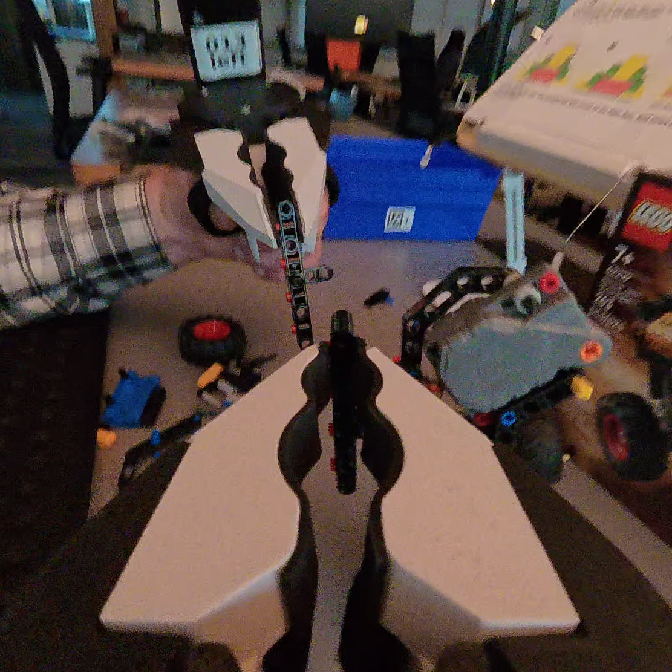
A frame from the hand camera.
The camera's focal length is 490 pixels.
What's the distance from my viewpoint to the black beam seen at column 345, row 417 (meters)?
Roughly 0.142 meters
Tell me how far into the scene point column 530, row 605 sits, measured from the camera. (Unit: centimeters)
Roughly 6.1 centimeters
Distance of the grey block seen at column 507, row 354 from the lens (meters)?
Roughly 0.152 meters
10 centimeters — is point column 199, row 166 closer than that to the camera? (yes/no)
No
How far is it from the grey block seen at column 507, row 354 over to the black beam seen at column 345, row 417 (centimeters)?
Roughly 5.5 centimeters
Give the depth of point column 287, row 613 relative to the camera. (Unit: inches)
Roughly 2.6 inches
